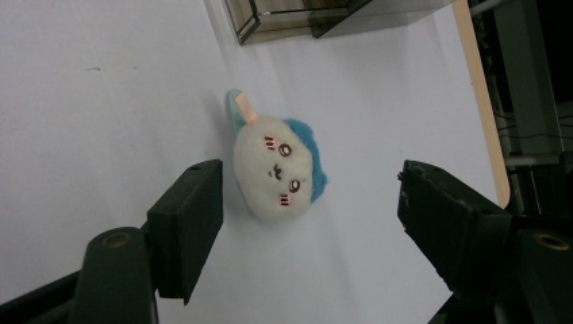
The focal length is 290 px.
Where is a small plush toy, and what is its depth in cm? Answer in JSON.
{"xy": [281, 177], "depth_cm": 16.1}
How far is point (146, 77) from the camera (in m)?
0.161
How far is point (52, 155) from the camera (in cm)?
13.6
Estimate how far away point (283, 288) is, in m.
0.198
